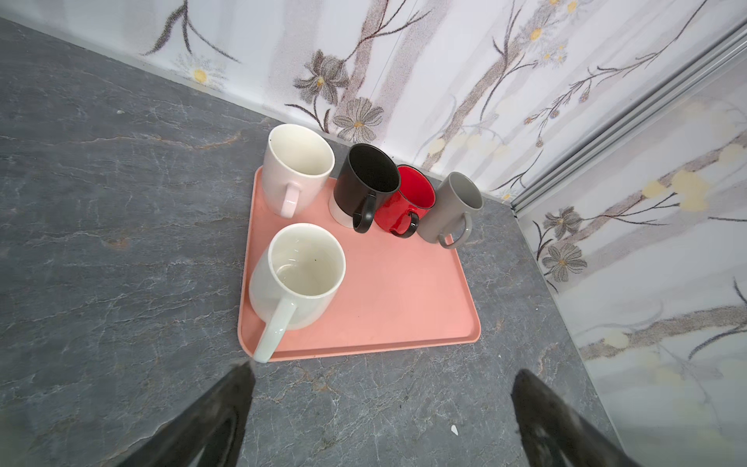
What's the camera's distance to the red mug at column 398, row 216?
Roughly 431mm from the viewpoint.
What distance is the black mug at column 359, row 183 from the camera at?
About 350mm.
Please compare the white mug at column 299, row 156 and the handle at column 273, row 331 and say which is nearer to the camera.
The handle, it seems.
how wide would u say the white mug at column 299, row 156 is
76mm or so.
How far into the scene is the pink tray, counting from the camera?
The camera is 410mm from the pink tray.
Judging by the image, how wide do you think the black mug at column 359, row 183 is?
Roughly 76mm.
